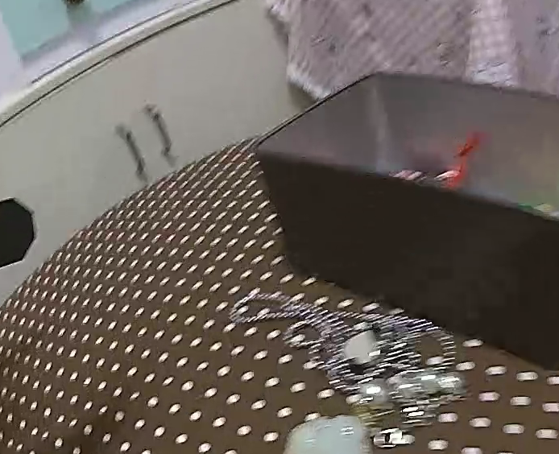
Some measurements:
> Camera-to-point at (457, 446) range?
14.6 cm
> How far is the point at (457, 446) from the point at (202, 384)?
10.8 cm
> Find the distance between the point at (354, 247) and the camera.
20.2 cm
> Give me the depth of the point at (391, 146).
26.9 cm
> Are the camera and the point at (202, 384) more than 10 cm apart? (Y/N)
Y
